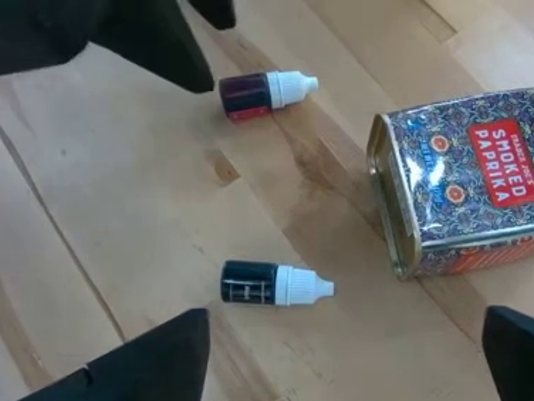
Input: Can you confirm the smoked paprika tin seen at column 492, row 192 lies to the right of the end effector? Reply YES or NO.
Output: YES
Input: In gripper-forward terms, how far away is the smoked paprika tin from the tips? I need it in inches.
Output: Approx. 3.2in
